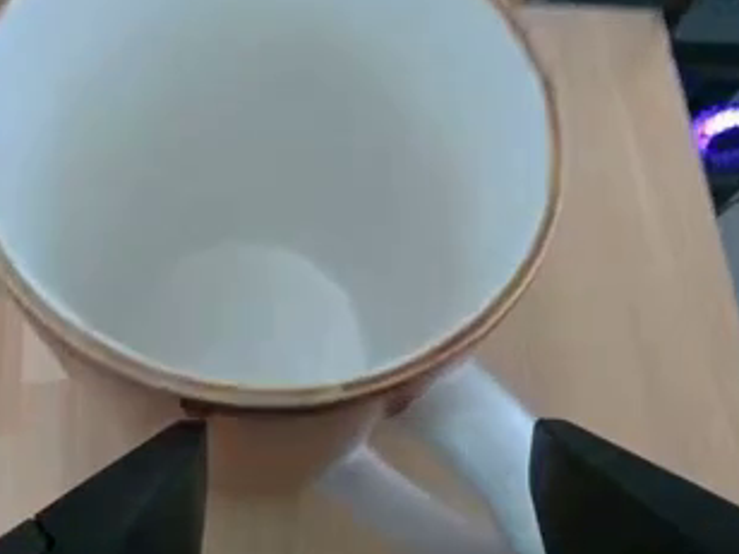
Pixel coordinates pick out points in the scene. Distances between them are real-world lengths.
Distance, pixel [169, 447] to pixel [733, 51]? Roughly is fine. 821mm
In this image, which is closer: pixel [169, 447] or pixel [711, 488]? Pixel [169, 447]
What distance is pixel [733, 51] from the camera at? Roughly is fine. 784mm
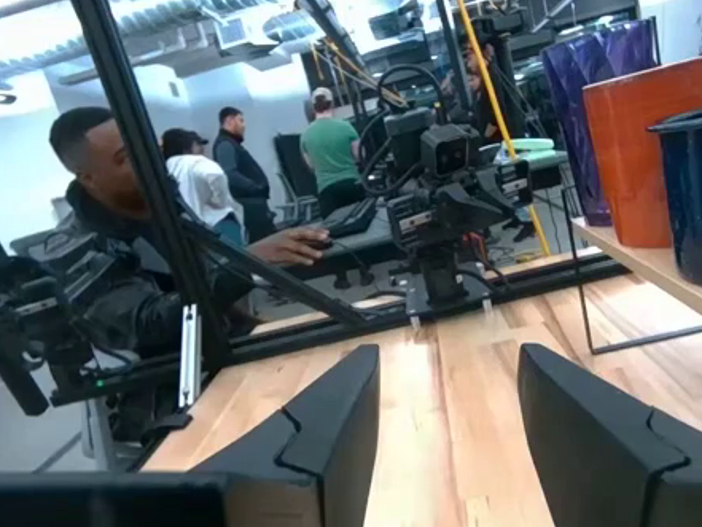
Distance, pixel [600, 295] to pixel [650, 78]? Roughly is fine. 413mm
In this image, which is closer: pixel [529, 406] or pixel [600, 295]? Pixel [529, 406]
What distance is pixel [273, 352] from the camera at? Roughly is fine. 797mm
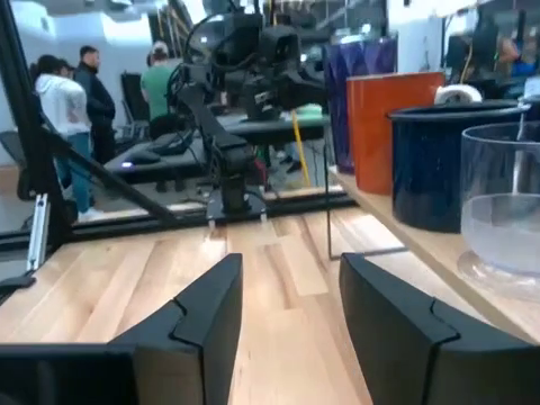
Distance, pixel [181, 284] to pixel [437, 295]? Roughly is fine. 337mm
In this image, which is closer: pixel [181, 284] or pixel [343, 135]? Pixel [343, 135]
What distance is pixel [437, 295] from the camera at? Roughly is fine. 450mm
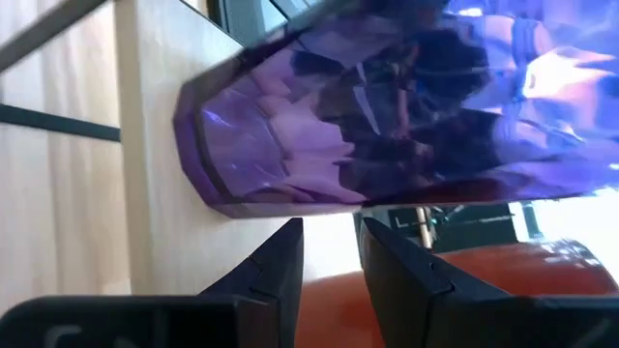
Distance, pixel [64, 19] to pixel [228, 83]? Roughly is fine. 70mm
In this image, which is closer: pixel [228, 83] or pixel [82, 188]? Pixel [228, 83]
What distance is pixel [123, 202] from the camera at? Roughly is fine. 233mm
